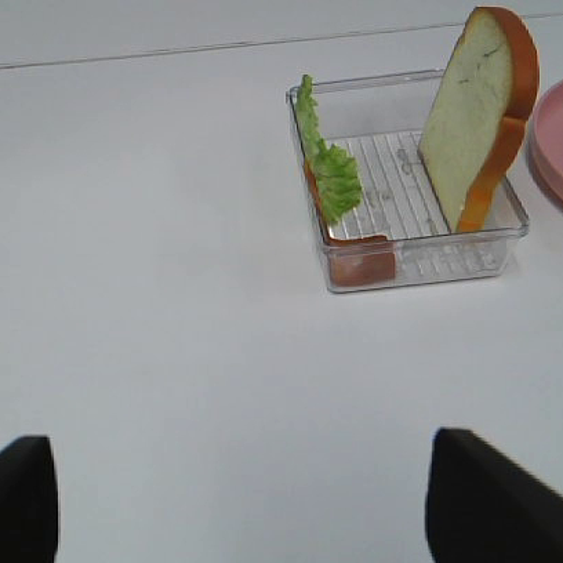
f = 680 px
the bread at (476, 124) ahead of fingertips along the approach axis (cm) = 36.4
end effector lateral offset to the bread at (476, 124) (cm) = right by 16.4
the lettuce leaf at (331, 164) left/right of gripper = right
